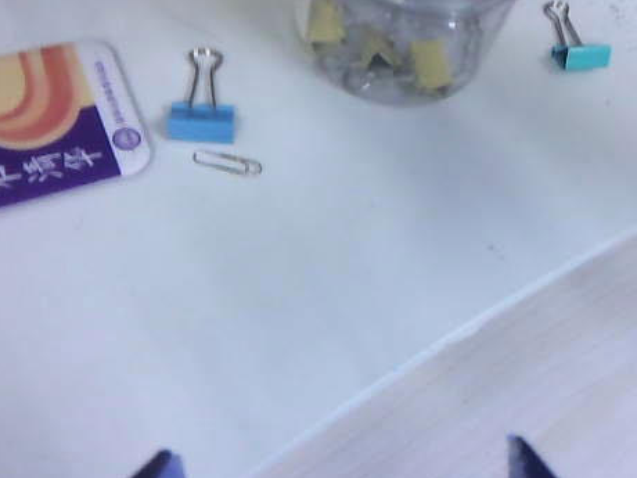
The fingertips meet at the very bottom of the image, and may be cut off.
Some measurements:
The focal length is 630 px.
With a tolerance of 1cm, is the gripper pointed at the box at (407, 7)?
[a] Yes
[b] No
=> [b]
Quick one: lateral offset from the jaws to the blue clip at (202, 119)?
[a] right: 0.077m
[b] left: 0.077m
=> [b]
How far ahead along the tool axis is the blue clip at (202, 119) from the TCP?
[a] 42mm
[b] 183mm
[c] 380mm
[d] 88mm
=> [b]
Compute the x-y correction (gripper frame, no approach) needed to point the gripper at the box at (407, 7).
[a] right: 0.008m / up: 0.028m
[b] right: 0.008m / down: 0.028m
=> [a]
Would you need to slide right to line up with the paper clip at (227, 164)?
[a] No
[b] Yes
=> [a]
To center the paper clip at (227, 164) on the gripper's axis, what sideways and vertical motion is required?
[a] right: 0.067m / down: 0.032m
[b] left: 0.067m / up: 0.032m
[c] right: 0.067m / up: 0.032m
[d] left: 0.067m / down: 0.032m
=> [d]
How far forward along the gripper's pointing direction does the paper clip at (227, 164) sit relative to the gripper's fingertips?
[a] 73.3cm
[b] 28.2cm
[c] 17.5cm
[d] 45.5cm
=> [c]
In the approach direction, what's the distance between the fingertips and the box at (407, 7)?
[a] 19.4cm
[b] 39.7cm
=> [a]
